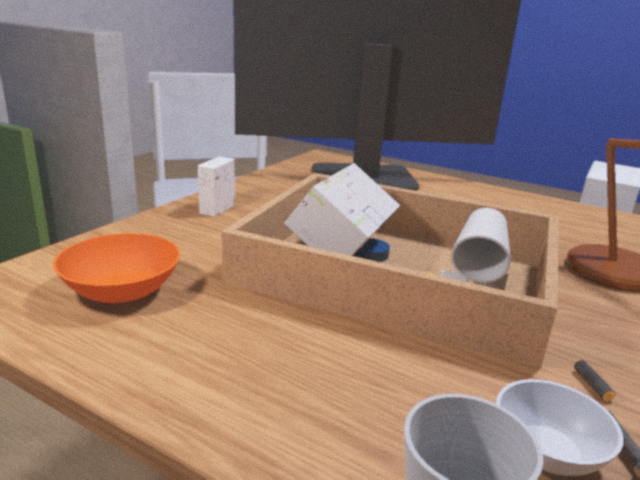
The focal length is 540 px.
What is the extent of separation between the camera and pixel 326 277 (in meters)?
0.644

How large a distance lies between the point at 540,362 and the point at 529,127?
3.521m

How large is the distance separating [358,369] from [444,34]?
2.539ft

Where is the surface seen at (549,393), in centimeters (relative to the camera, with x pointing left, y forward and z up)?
(-21.3, 49.8, -14.3)

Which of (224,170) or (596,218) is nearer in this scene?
(224,170)

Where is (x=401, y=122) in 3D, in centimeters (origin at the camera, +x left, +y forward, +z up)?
(-17.2, 113.3, 24.9)

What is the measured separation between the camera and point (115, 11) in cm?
348.6

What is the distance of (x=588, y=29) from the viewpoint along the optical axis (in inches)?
133.50

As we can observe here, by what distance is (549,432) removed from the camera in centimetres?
48.4

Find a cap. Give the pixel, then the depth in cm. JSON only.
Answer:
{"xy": [374, 250], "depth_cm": 78.6}

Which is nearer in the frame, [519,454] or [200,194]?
[519,454]

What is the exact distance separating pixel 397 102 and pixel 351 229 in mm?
536

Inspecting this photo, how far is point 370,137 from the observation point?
3.655 ft

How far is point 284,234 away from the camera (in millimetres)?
838

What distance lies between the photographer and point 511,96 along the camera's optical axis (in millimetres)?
3733

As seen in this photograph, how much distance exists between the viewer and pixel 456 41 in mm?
1075

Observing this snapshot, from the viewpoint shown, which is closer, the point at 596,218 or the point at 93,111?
the point at 596,218

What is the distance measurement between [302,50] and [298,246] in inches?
21.99
